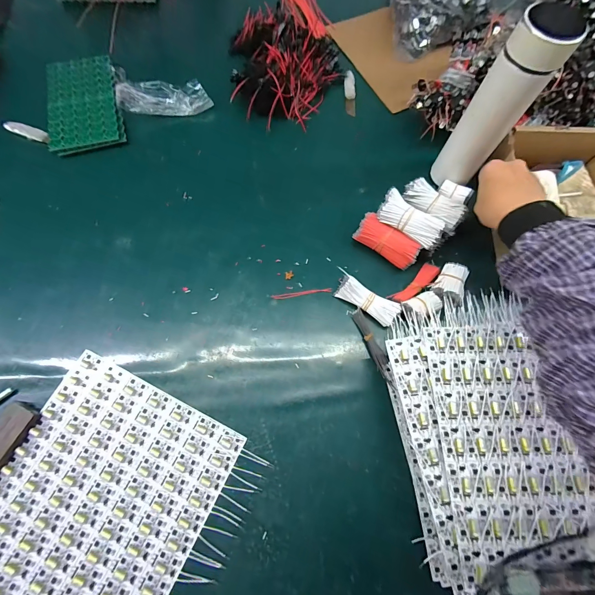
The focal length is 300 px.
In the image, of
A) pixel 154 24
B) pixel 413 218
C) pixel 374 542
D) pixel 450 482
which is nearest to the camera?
pixel 450 482

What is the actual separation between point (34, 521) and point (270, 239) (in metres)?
0.442

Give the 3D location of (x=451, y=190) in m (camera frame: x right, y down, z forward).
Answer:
(0.240, -0.166, 0.472)

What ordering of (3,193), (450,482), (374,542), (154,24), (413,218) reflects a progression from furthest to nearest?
(154,24)
(3,193)
(413,218)
(374,542)
(450,482)

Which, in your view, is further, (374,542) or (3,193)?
(3,193)

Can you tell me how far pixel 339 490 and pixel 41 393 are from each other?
1.293 feet

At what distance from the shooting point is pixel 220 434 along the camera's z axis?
1.228ft

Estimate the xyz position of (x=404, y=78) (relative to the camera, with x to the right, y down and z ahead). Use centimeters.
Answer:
(20.4, -42.0, 58.0)

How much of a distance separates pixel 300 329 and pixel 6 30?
773mm

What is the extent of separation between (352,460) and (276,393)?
0.122 metres

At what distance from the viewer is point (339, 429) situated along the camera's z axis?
0.381 meters

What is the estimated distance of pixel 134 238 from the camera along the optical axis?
457 mm

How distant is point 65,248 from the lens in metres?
0.451

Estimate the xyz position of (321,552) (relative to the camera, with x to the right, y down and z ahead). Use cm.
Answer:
(2.7, 28.5, 33.8)

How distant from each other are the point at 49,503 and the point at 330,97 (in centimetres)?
72.8

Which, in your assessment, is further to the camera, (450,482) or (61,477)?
(61,477)

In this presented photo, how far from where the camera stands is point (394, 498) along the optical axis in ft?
1.163

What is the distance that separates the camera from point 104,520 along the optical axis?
339 mm

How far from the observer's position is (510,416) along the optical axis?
1.042 ft

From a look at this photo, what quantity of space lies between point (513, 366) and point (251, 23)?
2.424ft

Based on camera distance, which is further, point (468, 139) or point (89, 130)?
point (89, 130)

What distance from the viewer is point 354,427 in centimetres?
38.2

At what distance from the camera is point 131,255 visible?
0.448 m
